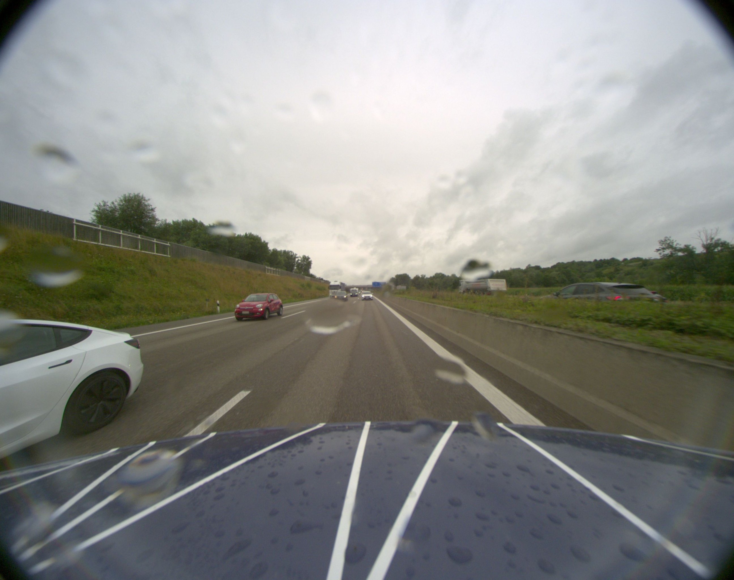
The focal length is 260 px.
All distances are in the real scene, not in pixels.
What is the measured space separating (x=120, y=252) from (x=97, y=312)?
12.4 metres

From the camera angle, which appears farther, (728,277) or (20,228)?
(728,277)

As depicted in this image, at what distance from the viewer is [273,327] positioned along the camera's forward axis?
1253cm

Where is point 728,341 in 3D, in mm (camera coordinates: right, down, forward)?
(4214, 564, 3015)

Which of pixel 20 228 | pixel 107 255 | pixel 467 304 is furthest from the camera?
pixel 107 255

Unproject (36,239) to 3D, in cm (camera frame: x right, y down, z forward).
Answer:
(-2340, -375, 1818)

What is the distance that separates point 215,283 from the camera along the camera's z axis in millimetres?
32848

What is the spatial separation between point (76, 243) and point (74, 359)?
2748cm

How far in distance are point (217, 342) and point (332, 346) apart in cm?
442

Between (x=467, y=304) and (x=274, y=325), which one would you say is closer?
(x=467, y=304)

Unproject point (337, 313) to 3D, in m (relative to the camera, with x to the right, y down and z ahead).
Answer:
(-2.26, 1.52, 19.23)

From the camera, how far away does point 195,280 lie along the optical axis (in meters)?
29.6

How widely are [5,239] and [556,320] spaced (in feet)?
97.0

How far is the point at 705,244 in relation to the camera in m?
71.7

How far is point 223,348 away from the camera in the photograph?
8173 millimetres

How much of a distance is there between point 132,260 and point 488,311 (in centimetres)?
3090

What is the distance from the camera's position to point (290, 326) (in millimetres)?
12644

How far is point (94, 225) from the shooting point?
23.8m

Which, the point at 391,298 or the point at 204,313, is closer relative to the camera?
the point at 204,313

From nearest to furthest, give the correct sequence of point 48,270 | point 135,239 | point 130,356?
1. point 130,356
2. point 48,270
3. point 135,239

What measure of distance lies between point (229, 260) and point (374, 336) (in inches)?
1800

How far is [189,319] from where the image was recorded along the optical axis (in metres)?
18.2

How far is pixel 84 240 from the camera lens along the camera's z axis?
22.6 meters
